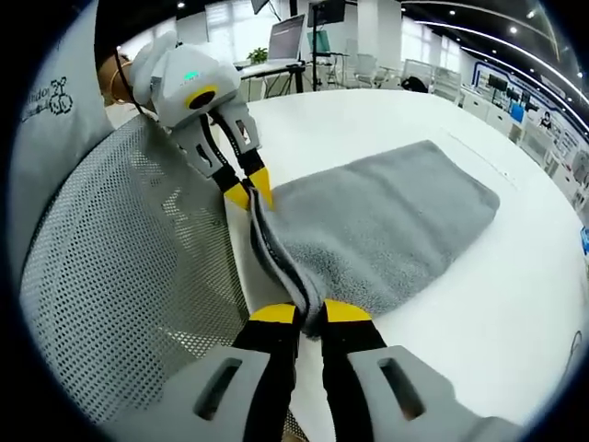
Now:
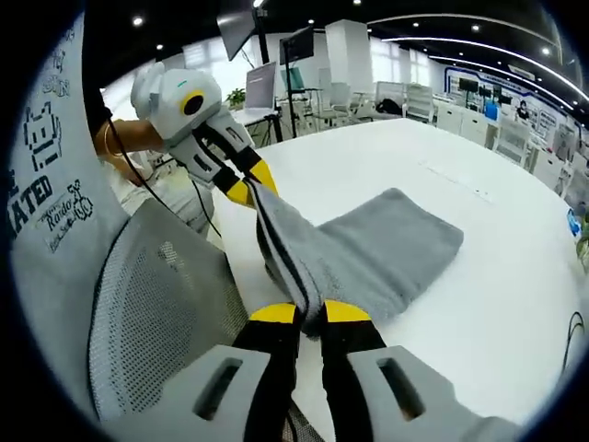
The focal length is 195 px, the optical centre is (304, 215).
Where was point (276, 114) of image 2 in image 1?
[299, 65]
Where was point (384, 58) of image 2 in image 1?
[415, 39]
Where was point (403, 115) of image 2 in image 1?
[429, 94]
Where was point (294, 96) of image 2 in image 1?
[318, 59]
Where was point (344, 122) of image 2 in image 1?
hidden
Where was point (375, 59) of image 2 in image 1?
[406, 38]
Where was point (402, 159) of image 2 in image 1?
[431, 127]
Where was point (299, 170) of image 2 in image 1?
[320, 118]
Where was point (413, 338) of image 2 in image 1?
[444, 322]
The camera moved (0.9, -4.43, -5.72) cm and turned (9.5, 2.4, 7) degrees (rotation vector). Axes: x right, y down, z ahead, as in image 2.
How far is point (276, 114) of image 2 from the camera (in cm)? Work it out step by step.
Same point in image 1: (299, 65)
Lens distortion: too large to triangulate
Depth by eye ≈ 75.0 cm
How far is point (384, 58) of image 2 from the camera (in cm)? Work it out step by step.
Same point in image 1: (415, 39)
Lens distortion: too large to triangulate
Depth by eye ≈ 371.2 cm
